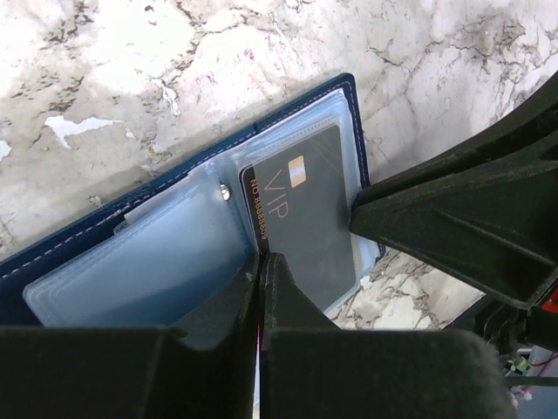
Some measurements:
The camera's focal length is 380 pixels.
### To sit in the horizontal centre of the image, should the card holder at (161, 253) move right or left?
right

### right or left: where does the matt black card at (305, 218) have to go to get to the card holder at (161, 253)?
left

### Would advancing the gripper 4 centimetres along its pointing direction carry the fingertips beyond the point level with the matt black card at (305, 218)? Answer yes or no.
Yes.

